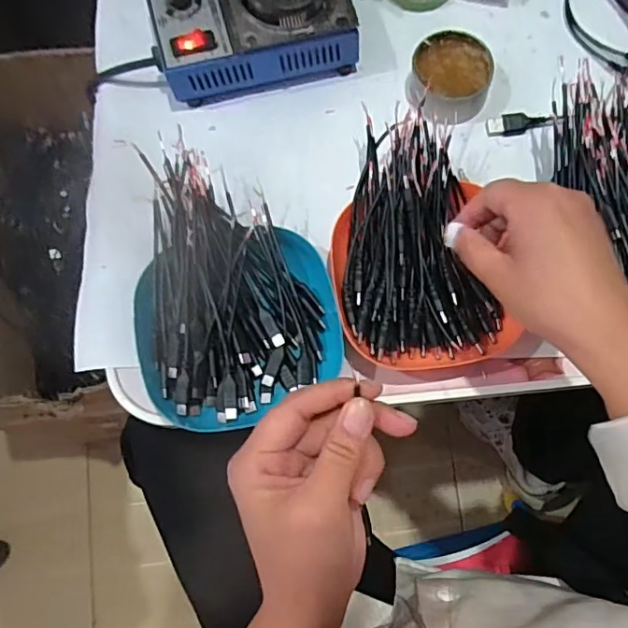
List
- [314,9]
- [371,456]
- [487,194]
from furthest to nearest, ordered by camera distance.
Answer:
[314,9]
[487,194]
[371,456]

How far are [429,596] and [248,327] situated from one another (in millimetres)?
219

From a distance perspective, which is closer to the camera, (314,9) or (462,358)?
(462,358)

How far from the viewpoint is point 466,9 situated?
0.50 m

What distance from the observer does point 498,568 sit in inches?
21.83

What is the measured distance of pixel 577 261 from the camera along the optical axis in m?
0.28

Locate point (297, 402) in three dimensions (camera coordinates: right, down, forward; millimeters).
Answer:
(-7, 45, 273)

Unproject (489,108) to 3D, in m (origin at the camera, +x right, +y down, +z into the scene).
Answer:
(0.147, -0.167, 0.464)

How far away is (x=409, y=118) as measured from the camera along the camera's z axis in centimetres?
40.4

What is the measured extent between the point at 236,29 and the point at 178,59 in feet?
0.16

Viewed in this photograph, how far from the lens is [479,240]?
33.3 centimetres

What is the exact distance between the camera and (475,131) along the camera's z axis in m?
0.46

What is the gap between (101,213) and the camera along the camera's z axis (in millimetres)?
462

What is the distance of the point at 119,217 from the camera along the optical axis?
0.46 m

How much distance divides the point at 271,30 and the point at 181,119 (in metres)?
0.10

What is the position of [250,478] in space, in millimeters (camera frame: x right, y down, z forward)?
(-30, 82, 266)

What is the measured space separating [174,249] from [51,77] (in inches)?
21.27

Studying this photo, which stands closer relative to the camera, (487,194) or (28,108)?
(487,194)

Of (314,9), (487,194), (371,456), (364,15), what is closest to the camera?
(371,456)

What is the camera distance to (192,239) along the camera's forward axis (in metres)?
0.40

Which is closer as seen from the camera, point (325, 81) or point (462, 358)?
point (462, 358)

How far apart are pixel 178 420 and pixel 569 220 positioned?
0.28 metres

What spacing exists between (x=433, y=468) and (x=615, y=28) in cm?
63.6
